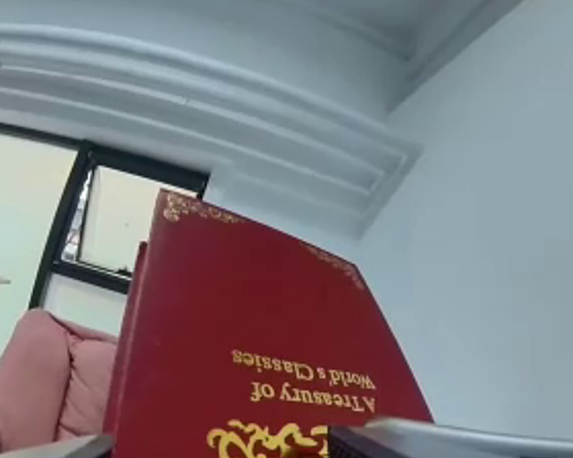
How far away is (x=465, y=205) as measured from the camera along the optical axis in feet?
4.039

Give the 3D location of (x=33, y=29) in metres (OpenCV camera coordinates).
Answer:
(-1.209, -1.091, 1.133)

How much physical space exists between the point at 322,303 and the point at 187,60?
151.4 cm

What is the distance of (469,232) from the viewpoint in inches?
45.90

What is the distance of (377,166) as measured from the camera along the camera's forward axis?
1892 mm

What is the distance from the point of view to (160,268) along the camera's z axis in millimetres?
128

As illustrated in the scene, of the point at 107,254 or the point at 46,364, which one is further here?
the point at 107,254

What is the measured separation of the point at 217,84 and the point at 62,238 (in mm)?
1399

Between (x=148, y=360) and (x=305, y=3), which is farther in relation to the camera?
(x=305, y=3)

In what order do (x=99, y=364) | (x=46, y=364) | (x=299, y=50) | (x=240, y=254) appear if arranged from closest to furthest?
1. (x=240, y=254)
2. (x=46, y=364)
3. (x=99, y=364)
4. (x=299, y=50)

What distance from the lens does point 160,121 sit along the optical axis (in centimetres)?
177.8

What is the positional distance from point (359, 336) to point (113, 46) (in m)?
1.676

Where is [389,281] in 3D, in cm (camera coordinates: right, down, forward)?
(53.1, 25.5, 156.2)

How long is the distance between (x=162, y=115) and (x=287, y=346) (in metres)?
1.941

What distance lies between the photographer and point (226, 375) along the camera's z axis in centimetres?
11.0

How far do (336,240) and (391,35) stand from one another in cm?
166.0

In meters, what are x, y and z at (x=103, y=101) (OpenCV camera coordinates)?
(-1.097, -0.842, 1.666)

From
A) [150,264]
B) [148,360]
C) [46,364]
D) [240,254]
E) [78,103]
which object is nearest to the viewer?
[148,360]

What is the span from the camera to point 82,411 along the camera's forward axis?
43.5 centimetres

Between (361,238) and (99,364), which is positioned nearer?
(99,364)

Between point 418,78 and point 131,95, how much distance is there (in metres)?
1.765

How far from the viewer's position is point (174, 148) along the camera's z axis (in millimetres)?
1787

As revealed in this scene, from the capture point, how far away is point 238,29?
1.880m
